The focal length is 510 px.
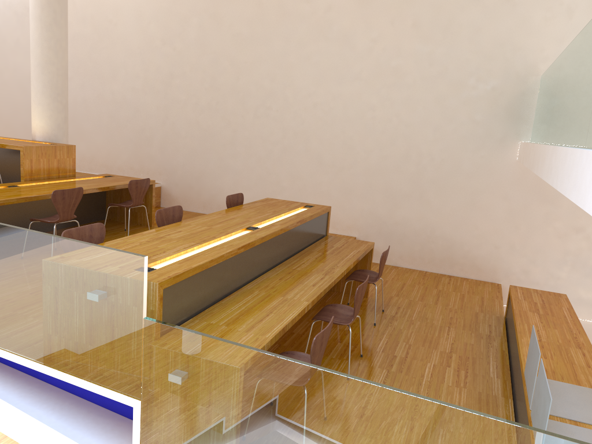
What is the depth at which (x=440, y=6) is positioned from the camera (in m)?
6.21

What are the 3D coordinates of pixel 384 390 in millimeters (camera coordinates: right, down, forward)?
(359, 682, 2074)

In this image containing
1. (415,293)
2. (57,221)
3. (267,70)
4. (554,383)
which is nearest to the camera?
(554,383)

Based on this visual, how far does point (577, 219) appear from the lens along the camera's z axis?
6048 mm

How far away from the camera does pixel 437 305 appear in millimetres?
5445

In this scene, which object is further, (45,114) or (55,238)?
(45,114)

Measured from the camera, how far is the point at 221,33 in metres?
7.24

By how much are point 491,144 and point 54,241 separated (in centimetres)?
518

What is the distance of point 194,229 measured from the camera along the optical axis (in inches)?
155

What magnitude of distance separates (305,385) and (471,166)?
486cm

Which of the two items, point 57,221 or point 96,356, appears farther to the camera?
point 57,221

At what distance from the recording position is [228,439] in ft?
8.03

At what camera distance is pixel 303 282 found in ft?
12.7

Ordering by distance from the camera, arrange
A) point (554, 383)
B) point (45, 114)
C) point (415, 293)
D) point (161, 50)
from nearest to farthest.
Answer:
point (554, 383)
point (415, 293)
point (45, 114)
point (161, 50)

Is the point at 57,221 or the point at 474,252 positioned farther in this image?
the point at 474,252

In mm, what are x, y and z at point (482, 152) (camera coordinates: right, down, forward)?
(2290, -849, 6297)

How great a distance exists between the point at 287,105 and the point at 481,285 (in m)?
3.48

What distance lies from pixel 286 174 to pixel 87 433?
190 inches

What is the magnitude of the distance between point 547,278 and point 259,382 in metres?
5.09

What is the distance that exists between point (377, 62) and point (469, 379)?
4223mm

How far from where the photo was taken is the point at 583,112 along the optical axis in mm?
2890

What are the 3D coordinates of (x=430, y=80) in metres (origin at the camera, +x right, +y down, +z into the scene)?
(1.67, -1.76, 6.38)

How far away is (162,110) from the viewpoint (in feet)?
25.5
